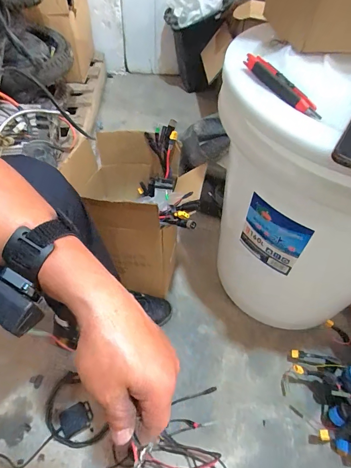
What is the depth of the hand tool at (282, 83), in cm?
40.1
